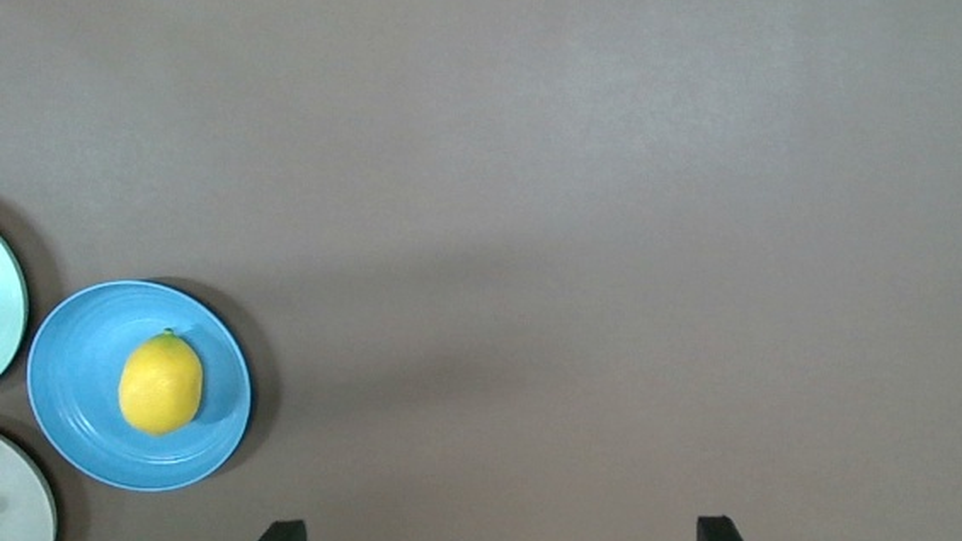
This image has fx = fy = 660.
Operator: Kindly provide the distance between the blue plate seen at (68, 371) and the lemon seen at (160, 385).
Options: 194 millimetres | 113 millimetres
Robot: 113 millimetres
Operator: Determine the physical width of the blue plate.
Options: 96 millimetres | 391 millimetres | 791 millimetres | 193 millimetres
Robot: 193 millimetres
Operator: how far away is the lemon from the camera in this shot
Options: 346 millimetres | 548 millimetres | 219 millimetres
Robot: 548 millimetres
